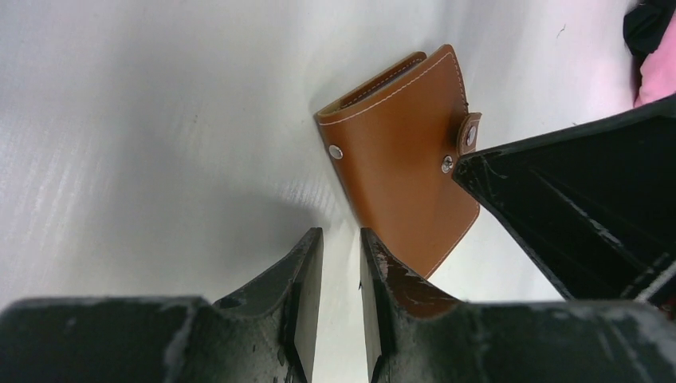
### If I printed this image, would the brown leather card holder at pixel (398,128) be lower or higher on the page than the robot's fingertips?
The brown leather card holder at pixel (398,128) is higher in the image.

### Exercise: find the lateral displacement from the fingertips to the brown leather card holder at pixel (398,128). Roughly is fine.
It comes to 1 inch right.

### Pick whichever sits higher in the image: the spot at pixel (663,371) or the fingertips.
In the image, the fingertips appear higher than the spot at pixel (663,371).

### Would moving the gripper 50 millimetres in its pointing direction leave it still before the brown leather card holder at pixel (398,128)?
no

